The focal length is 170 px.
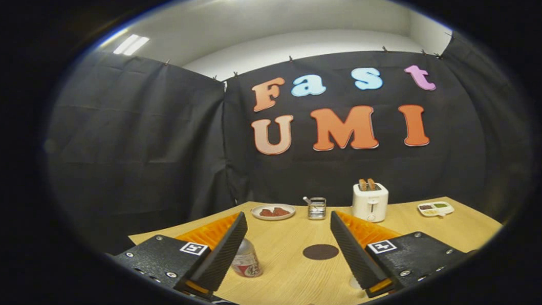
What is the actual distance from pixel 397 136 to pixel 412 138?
9.1cm

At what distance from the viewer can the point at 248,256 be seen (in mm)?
276

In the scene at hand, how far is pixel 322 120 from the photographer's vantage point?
91.0cm

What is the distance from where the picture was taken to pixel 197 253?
70 mm

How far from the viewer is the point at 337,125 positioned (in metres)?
0.87

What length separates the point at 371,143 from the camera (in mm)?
770

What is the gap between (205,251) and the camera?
0.07m

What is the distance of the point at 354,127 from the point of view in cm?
81.5

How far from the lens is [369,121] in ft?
2.53

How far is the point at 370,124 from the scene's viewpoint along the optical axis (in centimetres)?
77.0

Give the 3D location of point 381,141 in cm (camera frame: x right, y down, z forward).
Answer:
(57.2, -7.0, 74.2)

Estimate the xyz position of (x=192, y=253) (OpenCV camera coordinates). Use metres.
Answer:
(-0.045, 0.062, 0.069)

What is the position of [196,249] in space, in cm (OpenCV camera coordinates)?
(-4.3, 6.2, 7.3)
